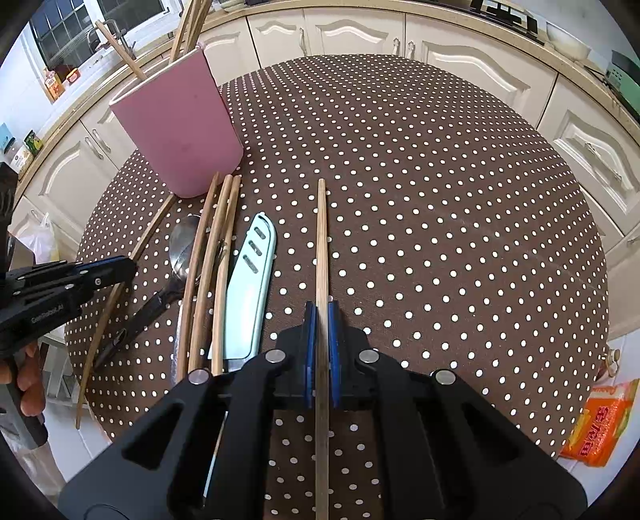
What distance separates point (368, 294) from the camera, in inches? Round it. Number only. 5
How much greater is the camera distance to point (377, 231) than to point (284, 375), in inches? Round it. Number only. 3
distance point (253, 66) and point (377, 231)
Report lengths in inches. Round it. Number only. 50
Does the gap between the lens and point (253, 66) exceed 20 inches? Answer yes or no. yes
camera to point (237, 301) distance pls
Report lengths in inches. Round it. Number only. 5
